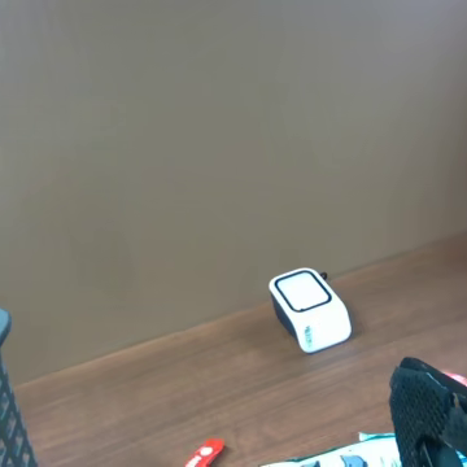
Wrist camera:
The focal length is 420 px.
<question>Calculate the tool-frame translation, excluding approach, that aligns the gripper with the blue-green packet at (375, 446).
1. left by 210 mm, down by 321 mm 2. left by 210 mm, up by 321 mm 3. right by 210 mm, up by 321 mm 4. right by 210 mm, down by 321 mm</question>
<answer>4</answer>
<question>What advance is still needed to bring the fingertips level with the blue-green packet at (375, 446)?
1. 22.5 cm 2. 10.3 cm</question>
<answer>1</answer>
